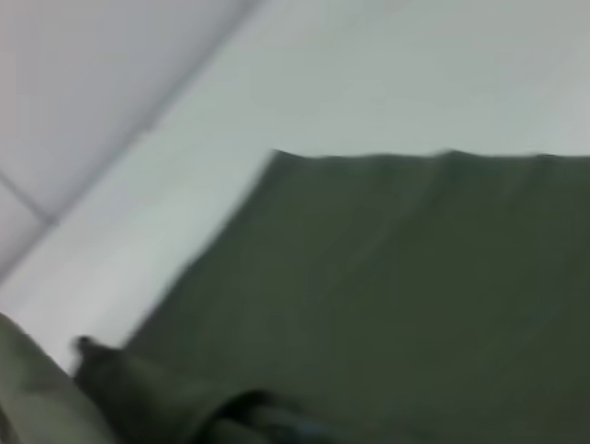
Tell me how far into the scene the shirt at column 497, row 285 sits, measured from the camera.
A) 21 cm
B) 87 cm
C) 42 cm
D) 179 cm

C)

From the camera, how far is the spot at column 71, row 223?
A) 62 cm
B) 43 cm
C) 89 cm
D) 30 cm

C)

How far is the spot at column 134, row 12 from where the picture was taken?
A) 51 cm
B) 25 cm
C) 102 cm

C)

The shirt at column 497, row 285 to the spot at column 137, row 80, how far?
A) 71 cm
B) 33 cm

A)

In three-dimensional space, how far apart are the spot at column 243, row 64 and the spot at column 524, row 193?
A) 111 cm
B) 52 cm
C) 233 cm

B)

